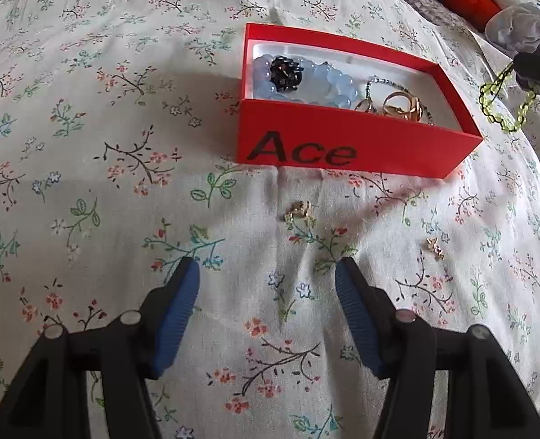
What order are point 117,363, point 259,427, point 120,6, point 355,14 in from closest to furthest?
point 117,363
point 259,427
point 120,6
point 355,14

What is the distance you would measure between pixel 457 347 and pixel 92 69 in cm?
30.8

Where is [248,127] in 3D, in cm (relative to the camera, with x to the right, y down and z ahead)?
(-1.2, -5.1, 14.8)

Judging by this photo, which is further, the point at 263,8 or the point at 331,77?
the point at 263,8

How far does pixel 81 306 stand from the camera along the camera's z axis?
4.75 inches

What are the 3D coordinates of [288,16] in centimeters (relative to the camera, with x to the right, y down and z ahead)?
(2.6, -26.4, 29.2)

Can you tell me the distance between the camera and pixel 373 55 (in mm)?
189

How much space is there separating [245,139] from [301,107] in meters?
0.041

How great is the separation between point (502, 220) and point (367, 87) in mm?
192

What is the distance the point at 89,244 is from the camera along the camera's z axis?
13.5 cm

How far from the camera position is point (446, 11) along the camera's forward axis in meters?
0.462

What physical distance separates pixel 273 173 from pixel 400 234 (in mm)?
95

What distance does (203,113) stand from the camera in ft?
0.624

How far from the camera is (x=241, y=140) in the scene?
0.158m

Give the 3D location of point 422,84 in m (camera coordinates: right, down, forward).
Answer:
(0.135, -0.114, 0.194)

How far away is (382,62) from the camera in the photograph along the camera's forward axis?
19.0 cm

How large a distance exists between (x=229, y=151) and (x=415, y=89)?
0.165 metres

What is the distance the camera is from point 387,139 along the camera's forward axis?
0.158 metres

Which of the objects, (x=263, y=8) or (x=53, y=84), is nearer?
(x=53, y=84)

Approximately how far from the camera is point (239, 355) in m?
0.131

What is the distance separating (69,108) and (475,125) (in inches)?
12.55

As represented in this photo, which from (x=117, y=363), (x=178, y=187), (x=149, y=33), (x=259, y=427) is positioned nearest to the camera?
(x=117, y=363)

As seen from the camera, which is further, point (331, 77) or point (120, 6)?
point (120, 6)
